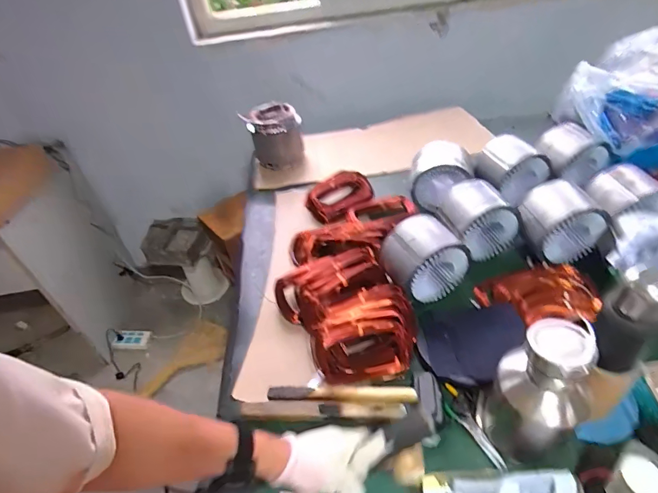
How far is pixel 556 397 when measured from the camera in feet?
1.876

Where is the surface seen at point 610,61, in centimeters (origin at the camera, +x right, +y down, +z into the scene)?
(88.4, -58.1, 135.0)

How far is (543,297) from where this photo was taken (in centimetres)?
85.6

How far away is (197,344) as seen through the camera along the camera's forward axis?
1816mm

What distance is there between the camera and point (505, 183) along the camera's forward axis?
1.057 m

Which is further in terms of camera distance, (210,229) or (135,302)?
(135,302)

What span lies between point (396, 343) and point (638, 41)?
1188 millimetres

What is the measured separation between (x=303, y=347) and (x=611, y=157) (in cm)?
88.9

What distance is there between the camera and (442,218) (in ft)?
3.192

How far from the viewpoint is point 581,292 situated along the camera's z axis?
86.1 centimetres

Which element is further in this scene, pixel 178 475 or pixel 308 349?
pixel 308 349

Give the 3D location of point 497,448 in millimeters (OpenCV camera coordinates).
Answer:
(270, 324, 689)

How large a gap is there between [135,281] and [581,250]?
1907 millimetres

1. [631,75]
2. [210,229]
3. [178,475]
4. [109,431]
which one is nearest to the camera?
[109,431]

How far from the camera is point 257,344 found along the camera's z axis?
0.872 meters

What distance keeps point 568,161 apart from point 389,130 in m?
0.546

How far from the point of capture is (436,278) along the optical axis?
2.805 feet

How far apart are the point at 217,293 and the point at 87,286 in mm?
616

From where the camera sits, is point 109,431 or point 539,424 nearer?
point 109,431

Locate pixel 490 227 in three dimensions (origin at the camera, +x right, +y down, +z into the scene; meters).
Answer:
(0.349, -0.042, 0.931)

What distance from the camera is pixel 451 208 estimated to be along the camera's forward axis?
3.197ft

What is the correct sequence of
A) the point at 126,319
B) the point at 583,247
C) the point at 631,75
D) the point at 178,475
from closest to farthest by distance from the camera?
the point at 178,475 < the point at 583,247 < the point at 631,75 < the point at 126,319

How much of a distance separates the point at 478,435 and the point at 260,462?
0.379m
